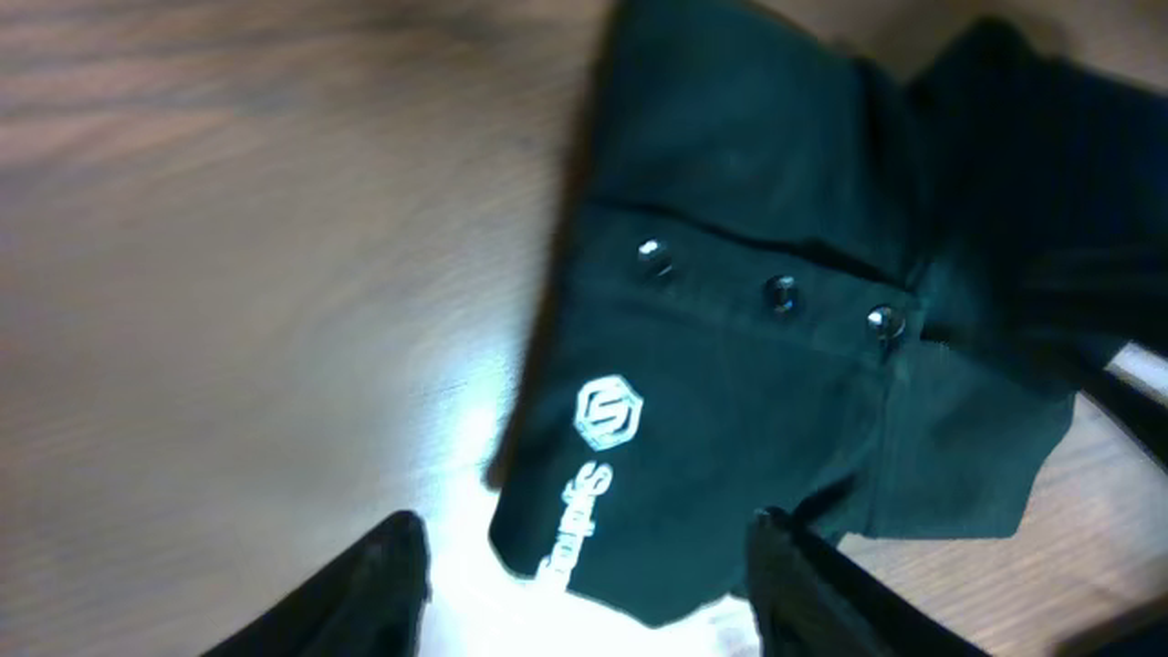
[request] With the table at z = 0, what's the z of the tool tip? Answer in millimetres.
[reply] 145
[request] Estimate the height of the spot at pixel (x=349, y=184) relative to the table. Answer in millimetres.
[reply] 0
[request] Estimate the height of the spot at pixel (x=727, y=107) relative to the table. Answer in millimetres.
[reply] 25
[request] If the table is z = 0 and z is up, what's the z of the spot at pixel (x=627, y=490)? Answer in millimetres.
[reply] 45
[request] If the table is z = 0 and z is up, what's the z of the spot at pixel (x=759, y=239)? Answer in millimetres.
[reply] 34
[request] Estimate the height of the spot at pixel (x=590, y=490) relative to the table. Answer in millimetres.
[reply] 45
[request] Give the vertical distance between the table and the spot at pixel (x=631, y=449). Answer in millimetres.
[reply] 44
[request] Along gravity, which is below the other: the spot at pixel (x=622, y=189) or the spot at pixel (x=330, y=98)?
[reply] spot at pixel (x=330, y=98)
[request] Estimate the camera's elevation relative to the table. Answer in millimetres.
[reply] 230
